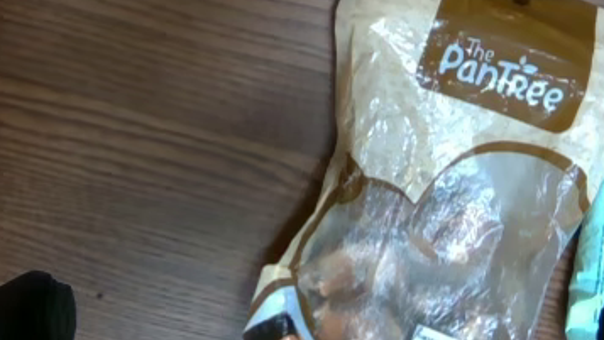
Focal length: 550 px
<question>Can you confirm the tan-and-brown snack pouch lies to the right of the end effector?</question>
<answer>Yep.</answer>
